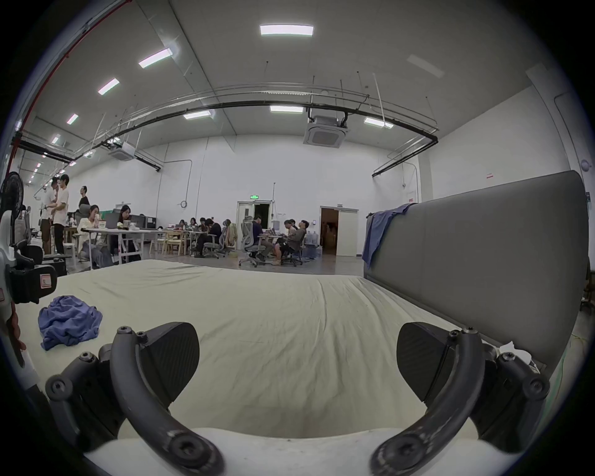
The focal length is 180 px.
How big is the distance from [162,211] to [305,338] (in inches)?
368.24

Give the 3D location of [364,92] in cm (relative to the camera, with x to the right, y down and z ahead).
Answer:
(194.3, -422.8, 373.6)

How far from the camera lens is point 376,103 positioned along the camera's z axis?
3846 mm

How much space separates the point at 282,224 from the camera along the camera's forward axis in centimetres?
729.2

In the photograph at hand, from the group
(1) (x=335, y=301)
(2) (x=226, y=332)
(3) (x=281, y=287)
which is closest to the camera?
(2) (x=226, y=332)

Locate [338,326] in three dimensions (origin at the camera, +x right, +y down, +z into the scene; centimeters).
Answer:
(14.4, 31.0, 56.1)

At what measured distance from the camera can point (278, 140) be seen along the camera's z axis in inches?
281.72

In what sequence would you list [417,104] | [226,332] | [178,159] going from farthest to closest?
[178,159]
[417,104]
[226,332]

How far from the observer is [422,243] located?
2.285 ft

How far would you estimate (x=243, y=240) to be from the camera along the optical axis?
405.6 cm

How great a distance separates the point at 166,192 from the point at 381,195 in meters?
10.320

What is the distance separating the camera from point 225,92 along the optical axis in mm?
3887

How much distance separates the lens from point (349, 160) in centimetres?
733.5

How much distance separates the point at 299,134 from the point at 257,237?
566.6 cm

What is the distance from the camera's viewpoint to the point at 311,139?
4101 mm

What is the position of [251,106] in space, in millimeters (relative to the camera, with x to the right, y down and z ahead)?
(-1671, -4740, 5075)

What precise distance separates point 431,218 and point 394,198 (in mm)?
8119

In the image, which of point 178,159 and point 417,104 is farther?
point 178,159

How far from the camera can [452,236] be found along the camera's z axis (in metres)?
0.514

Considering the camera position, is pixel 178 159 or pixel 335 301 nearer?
pixel 335 301

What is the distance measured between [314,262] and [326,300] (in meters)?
4.673

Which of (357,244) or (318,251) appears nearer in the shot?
(318,251)

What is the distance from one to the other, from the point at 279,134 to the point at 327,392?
28.165 feet
